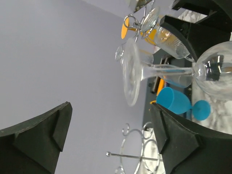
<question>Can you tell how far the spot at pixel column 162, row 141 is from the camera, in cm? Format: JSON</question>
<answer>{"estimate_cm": 11.7}</answer>
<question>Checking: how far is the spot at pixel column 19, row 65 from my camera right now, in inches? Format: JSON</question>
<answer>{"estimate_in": 25.9}</answer>
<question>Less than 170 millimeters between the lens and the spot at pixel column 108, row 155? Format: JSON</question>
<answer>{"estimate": false}</answer>
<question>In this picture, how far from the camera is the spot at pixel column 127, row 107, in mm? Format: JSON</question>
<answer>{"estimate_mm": 806}</answer>
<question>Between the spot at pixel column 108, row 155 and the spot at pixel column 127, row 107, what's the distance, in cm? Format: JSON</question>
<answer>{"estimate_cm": 43.3}</answer>
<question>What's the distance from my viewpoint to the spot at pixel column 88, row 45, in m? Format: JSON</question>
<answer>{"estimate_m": 0.810}</answer>
